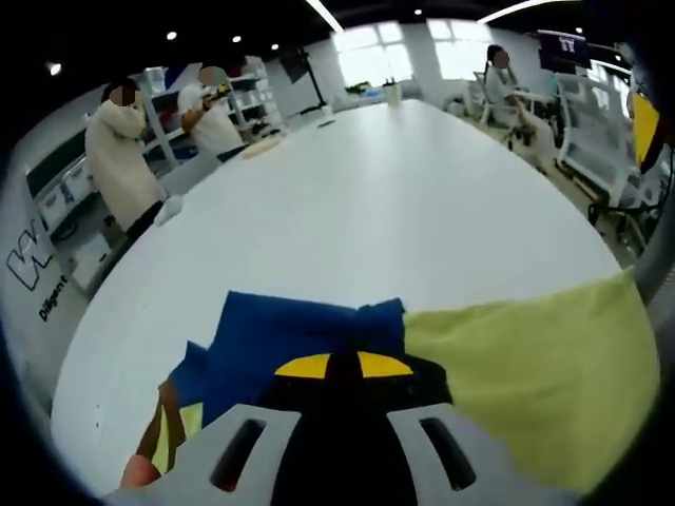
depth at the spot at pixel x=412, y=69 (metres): 3.70
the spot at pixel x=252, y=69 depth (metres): 3.10
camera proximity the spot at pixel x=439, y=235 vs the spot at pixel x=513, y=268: spot at pixel x=513, y=268
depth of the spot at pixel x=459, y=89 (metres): 3.76
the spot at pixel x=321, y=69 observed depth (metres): 3.92
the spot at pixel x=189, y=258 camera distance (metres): 0.30
